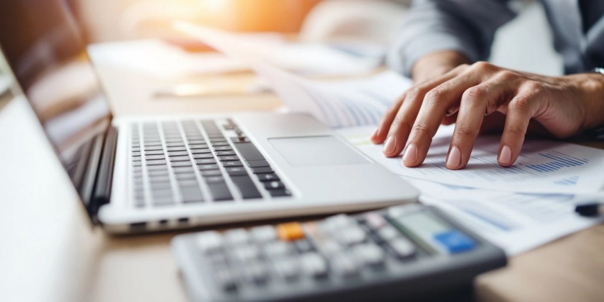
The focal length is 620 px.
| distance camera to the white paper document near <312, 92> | 70.3 cm |
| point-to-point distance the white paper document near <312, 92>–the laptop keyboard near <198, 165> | 26.3 cm |
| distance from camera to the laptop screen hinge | 45.3 cm |
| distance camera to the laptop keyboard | 47.0 cm |
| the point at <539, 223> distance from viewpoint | 41.5 cm |
